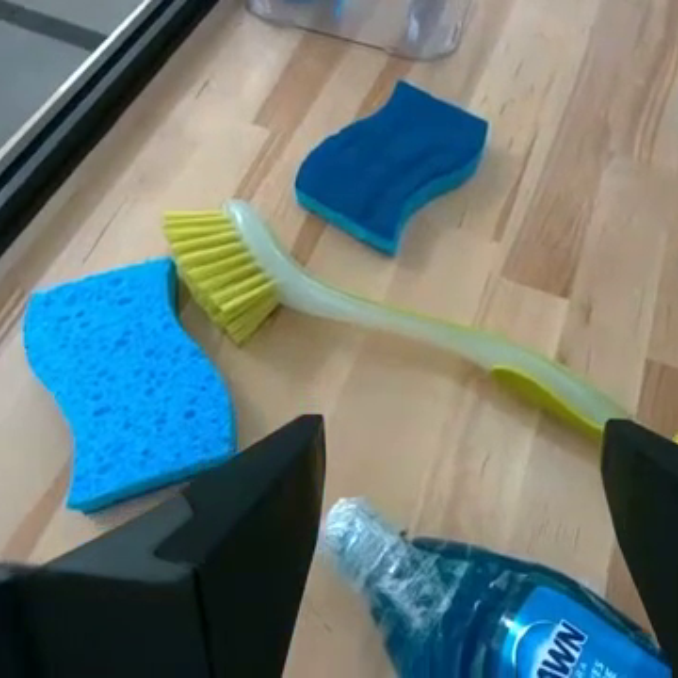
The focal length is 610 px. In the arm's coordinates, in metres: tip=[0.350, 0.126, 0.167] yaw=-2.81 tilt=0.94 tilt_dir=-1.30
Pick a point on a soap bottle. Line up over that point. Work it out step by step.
Soap bottle: at (481, 614)
Spot straight below the gripper: (425, 599)
Gap right in the image ~ 0.019 m
Gap up in the image ~ -0.006 m
Image right, in the arm's axes = (cos(yaw), sin(yaw)) = (cos(-2.81), sin(-2.81)) = (-0.946, -0.326)
Image up, in the arm's axes = (-sin(yaw), cos(yaw)) = (0.326, -0.946)
Move = gap right * image right + gap up * image up = 0.019 * (-0.946, -0.326) + (-0.006) * (0.326, -0.946) = (-0.020, -0.001) m
Goal = tip + move = (0.350, 0.126) + (-0.020, -0.001) = (0.330, 0.125) m
Distance to move = sqrt((-0.020)**2 + (-0.001)**2) = 0.02002 m
Already lined up (within 0.02 m)? 0.02002 >= 0.02, so no
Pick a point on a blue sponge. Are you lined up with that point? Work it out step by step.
Blue sponge: at (134, 383)
Spot straight below the gripper: (425, 599)
Gap right in the image ~ -0.123 m
Gap up in the image ~ 0.088 m
Image right, in the arm's axes = (cos(yaw), sin(yaw)) = (cos(-2.81), sin(-2.81)) = (-0.946, -0.326)
Image up, in the arm's axes = (-sin(yaw), cos(yaw)) = (0.326, -0.946)
Move = gap right * image right + gap up * image up = -0.123 * (-0.946, -0.326) + 0.088 * (0.326, -0.946) = (0.145, -0.043) m
Goal = tip + move = (0.350, 0.126) + (0.145, -0.043) = (0.495, 0.083) m
Distance to move = sqrt(0.145**2 + (-0.043)**2) = 0.151 m
Lined up (within 0.02 m)? 0.151 >= 0.02, so no
